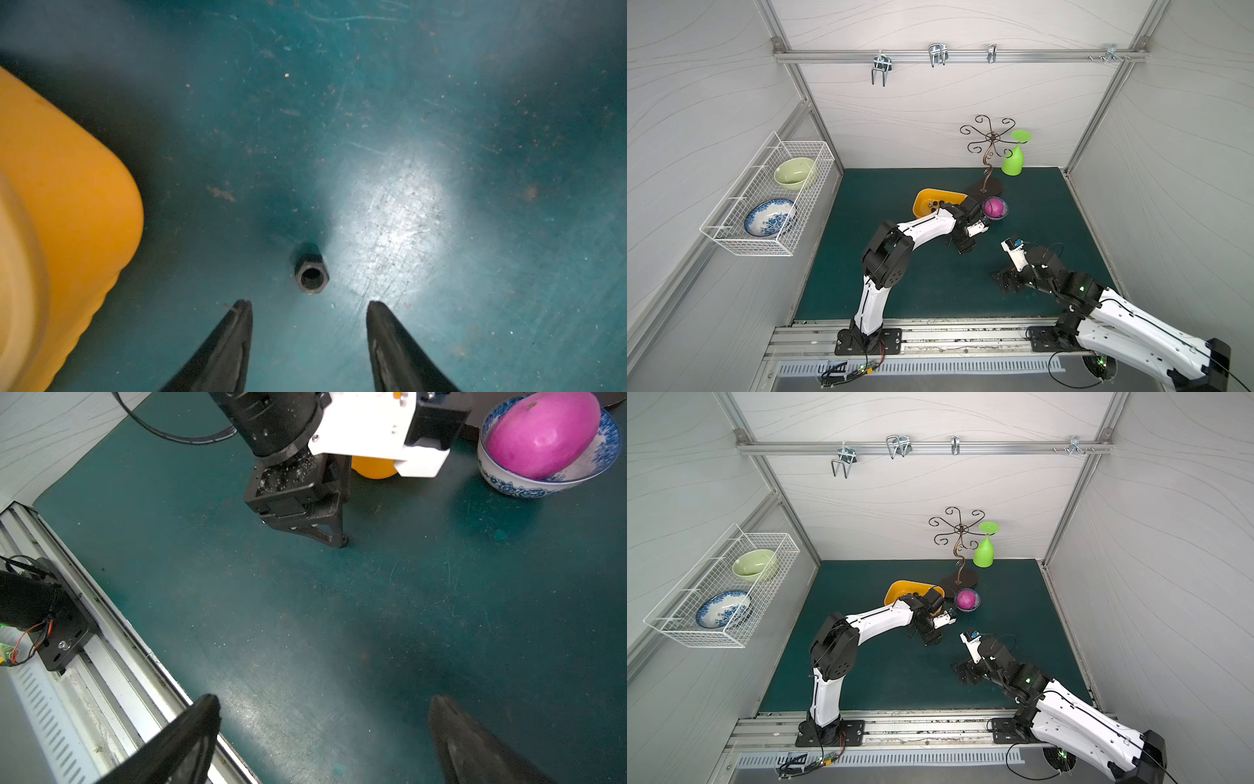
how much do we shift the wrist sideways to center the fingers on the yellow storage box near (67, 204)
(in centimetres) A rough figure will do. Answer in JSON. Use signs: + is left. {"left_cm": 9}
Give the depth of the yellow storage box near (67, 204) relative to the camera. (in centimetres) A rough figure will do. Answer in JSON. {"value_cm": 8}
